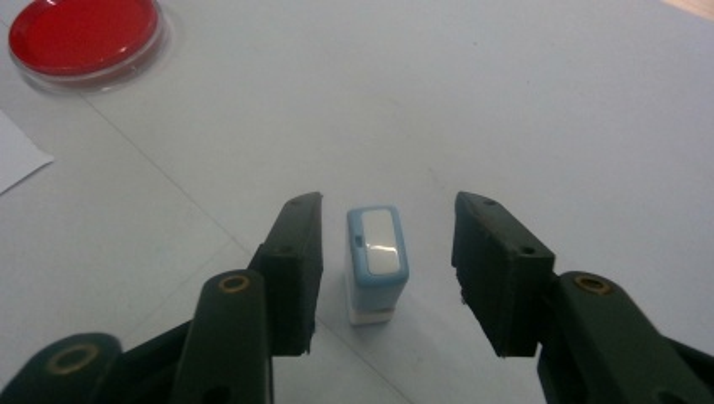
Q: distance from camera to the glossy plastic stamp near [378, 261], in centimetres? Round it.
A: around 10 centimetres
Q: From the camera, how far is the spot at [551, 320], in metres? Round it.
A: around 0.07 metres
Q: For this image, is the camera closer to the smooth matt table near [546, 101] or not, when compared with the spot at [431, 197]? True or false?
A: false
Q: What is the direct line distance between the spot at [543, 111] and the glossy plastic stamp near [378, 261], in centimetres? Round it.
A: around 16 centimetres
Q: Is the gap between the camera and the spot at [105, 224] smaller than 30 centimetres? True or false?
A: true
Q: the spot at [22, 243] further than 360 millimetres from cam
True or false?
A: false
